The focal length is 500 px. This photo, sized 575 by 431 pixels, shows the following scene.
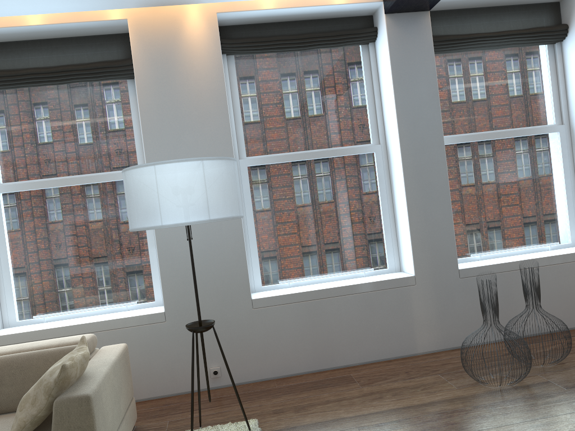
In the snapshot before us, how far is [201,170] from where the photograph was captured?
9.15 feet

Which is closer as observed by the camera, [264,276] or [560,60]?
[264,276]

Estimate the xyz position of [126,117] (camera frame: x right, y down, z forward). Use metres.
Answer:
(-1.38, -0.84, 4.27)

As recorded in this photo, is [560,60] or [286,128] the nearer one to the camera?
[286,128]

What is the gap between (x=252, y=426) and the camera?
3.19 m

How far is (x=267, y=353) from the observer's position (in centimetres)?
407

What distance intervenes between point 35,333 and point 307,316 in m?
2.13

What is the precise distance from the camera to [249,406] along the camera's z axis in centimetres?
358

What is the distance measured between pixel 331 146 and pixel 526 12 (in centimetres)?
224

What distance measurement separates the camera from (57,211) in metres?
4.16

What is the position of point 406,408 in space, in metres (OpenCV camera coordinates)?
(0.77, 1.25, 3.23)

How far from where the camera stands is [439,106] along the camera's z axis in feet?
13.9

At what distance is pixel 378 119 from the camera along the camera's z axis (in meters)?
4.51

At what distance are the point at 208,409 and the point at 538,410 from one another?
2183mm

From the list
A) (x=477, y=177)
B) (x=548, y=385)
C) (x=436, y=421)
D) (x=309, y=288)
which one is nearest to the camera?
(x=436, y=421)

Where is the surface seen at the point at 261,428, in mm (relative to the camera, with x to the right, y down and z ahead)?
(-167, 1366, 3193)

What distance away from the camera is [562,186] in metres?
4.76

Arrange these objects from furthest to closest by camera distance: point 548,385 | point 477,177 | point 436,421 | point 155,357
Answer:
point 477,177, point 155,357, point 548,385, point 436,421

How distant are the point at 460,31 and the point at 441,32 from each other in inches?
7.2

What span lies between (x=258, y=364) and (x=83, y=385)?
5.54 feet

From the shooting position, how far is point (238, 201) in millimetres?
3009

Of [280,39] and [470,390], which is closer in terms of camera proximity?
[470,390]

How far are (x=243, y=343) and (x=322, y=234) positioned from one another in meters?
1.17
